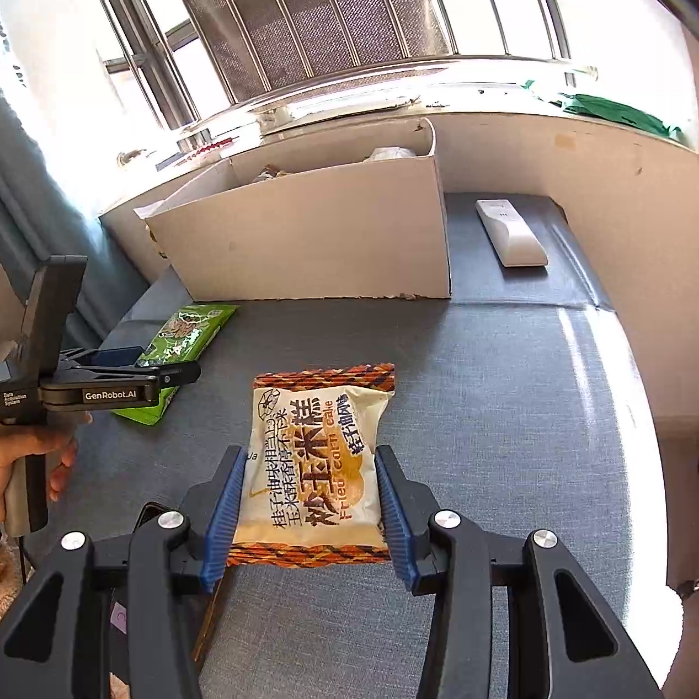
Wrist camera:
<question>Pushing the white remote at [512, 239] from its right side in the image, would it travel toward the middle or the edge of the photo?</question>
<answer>The middle</answer>
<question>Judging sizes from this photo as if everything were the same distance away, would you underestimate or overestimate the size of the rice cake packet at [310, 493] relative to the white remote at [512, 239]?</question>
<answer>Overestimate</answer>
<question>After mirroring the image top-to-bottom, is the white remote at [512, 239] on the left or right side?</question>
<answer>Right</answer>
